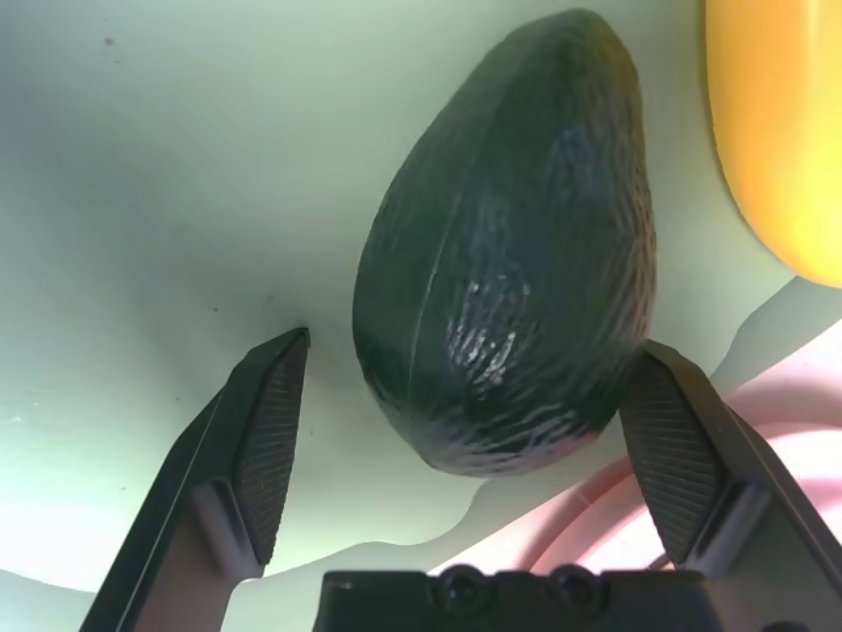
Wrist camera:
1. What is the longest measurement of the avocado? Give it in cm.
8.8
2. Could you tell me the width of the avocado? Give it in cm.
5.7
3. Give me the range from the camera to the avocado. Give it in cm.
8.8
